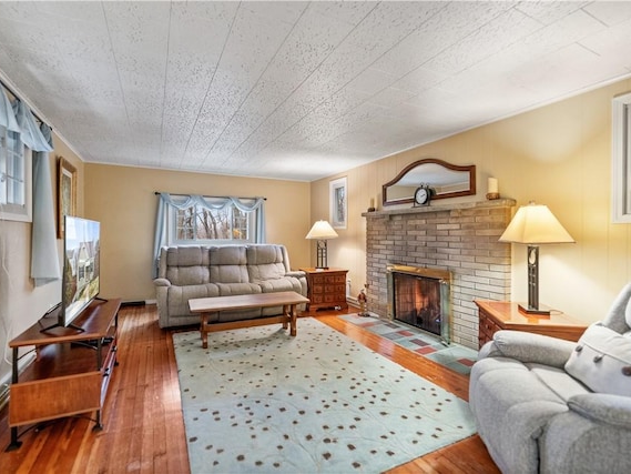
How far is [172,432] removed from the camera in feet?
6.02

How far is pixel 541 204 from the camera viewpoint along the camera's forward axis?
275 centimetres

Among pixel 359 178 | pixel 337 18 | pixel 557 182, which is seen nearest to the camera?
pixel 337 18

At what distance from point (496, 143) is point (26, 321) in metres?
4.53

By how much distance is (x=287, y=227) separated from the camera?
20.8 feet

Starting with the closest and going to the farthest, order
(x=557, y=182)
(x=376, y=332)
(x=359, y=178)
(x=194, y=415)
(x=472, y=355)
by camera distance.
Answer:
(x=194, y=415) < (x=557, y=182) < (x=472, y=355) < (x=376, y=332) < (x=359, y=178)

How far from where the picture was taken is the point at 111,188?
4870mm

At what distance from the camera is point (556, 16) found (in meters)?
1.63

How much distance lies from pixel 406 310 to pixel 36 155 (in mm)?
4322

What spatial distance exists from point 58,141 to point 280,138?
252cm

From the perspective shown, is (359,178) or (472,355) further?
(359,178)

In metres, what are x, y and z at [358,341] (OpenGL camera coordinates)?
(0.47, -1.16, -3.46)

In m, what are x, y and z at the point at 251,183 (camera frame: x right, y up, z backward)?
(-1.27, 1.04, -5.98)

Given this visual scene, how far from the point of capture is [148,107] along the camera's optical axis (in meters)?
2.68

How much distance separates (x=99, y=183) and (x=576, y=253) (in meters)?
6.05

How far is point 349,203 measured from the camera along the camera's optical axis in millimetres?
5367

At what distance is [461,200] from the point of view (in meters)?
3.48

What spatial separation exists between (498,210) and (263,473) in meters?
2.91

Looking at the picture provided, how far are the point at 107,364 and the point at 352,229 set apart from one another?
12.9ft

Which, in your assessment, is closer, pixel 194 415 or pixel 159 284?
pixel 194 415

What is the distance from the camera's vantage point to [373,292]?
4.63 metres

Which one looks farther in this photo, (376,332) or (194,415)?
(376,332)

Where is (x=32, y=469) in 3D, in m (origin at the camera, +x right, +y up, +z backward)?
(-1.43, -1.17, -1.50)
